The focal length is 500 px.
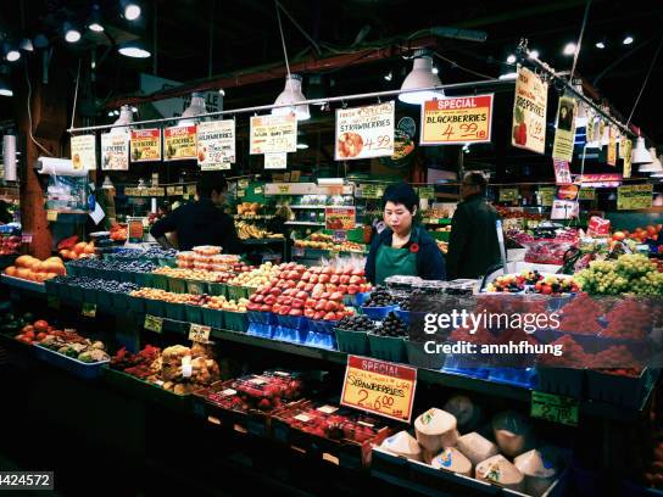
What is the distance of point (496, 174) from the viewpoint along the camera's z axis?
798 inches

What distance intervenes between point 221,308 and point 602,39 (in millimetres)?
7859

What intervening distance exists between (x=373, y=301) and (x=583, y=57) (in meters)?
8.91

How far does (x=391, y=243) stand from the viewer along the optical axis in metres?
4.16

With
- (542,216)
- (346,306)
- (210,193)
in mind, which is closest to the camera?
(346,306)

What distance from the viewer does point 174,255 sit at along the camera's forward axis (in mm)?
5283

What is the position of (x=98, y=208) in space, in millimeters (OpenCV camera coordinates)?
(-3135, -532, 6848)

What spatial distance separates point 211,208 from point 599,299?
4201 millimetres

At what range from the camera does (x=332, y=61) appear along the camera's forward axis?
7.04 m

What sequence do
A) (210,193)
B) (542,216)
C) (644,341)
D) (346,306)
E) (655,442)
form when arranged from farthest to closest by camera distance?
(542,216)
(210,193)
(346,306)
(655,442)
(644,341)

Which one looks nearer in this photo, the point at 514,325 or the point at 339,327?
the point at 514,325

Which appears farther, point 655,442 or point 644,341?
point 655,442

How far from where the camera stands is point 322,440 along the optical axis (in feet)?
8.57

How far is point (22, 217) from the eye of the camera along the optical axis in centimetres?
662

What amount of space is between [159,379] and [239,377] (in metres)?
0.59

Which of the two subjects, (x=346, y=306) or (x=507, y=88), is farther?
(x=507, y=88)

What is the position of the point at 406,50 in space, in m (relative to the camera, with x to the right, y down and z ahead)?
(0.92, -2.42, 6.15)

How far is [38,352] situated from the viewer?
473cm

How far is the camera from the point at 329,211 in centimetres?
1206

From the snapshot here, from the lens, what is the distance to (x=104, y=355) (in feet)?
14.4

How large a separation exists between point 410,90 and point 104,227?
5.10m

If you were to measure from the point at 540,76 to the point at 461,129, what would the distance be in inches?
33.1

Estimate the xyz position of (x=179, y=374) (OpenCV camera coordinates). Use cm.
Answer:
(-105, 87, 352)
